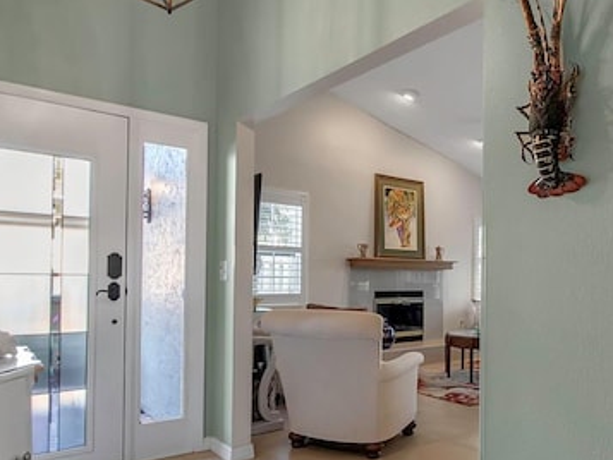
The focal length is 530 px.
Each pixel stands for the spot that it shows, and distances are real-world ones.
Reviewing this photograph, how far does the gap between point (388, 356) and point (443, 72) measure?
10.5 feet

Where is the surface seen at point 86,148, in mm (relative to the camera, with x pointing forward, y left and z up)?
(3386, 1247, 456)

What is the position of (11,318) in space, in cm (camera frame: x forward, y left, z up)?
(314, 158, -50)

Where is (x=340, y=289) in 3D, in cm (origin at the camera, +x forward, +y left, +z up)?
(645, -44, -73)

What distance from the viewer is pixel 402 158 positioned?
23.5ft

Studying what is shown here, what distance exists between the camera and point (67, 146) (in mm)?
3331

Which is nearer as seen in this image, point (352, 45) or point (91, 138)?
point (352, 45)

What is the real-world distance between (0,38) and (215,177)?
1.32m

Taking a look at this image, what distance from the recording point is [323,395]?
11.3 ft

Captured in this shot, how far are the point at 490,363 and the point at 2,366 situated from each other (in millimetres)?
1622

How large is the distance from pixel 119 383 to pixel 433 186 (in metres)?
5.26

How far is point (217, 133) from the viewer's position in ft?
12.5

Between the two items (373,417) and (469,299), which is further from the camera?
(469,299)

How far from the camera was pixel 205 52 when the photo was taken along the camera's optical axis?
3.83 meters

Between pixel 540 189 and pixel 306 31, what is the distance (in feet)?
5.99

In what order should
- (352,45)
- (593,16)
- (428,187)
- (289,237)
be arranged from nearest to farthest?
(593,16) < (352,45) < (289,237) < (428,187)

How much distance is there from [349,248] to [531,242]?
16.3ft

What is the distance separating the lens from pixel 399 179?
707cm

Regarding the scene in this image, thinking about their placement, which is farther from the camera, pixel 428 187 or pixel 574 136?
pixel 428 187

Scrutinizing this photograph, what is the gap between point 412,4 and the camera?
2188 millimetres

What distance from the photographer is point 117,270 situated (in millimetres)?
3415

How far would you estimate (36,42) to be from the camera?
332cm

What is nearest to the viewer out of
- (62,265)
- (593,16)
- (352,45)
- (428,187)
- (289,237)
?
(593,16)
